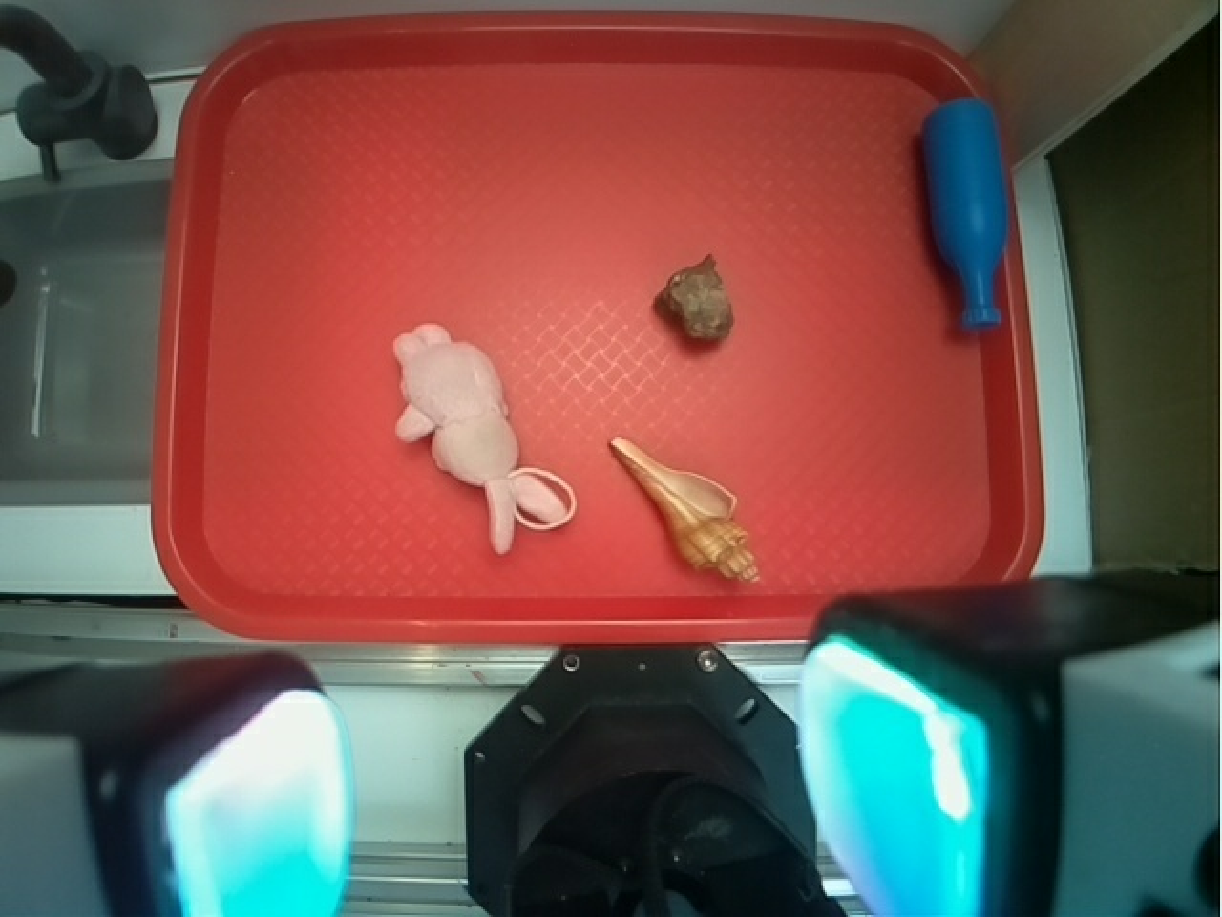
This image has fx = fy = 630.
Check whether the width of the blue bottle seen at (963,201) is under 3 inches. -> Yes.
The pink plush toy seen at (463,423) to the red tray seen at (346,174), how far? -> Approximately 5.7 inches.
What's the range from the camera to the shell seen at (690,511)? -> Approximately 10.7 inches.
